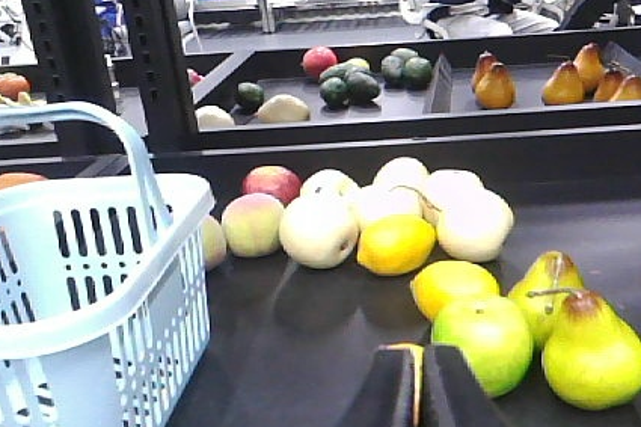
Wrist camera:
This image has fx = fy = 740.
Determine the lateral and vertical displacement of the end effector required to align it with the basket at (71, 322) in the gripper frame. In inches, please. left 7 in, down 5 in
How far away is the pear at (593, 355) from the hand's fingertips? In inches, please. 17 in
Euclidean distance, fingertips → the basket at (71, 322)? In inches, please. 14 in
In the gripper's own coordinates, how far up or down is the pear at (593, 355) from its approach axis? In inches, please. down 8 in
